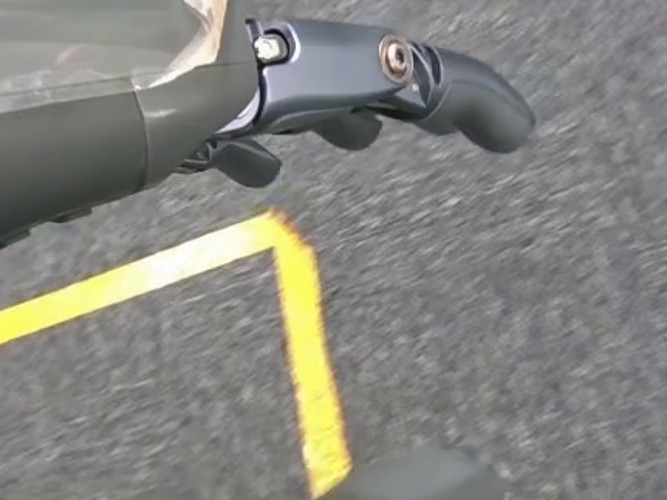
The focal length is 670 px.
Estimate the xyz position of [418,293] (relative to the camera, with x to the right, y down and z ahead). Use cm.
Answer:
(5.5, 2.8, 42.1)

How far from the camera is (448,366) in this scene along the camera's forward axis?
0.41 meters

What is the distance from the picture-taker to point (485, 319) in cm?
40.8

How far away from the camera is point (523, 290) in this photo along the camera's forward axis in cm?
40.8

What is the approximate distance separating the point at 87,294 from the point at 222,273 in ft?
0.33

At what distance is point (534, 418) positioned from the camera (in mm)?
386

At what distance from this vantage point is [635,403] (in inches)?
14.82

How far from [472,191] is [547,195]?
0.154ft

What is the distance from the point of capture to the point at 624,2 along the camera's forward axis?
44.5cm

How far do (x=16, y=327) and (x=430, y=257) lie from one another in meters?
0.29

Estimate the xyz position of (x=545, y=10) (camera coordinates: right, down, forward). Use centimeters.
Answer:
(14.4, -16.2, 45.6)

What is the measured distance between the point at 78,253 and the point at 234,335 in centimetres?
13.5

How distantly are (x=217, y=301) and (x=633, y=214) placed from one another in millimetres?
273

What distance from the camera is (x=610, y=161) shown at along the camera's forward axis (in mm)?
419

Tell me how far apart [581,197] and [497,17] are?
14.0cm

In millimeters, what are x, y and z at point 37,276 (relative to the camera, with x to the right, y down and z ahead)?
(-210, 20, 485)

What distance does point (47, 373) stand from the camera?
18.16 inches

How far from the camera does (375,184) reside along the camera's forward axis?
448mm
